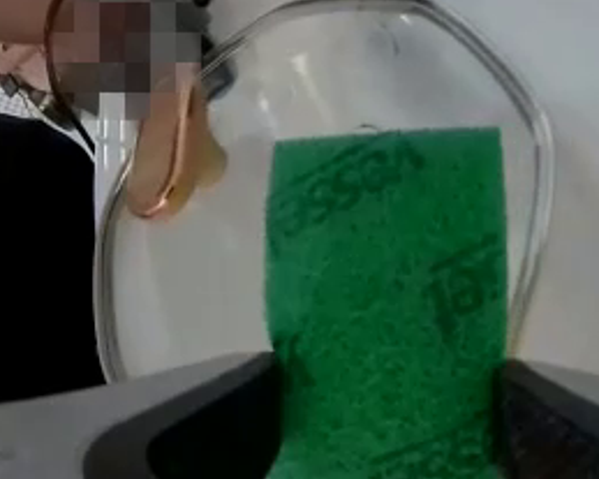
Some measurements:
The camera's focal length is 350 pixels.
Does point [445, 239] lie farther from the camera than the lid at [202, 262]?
no
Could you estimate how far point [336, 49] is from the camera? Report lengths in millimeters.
219 mm
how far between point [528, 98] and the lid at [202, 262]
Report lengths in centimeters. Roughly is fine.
22 cm
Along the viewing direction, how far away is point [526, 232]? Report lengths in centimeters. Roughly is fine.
13 cm
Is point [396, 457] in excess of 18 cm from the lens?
no
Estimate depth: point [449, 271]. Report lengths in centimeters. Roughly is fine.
10 cm
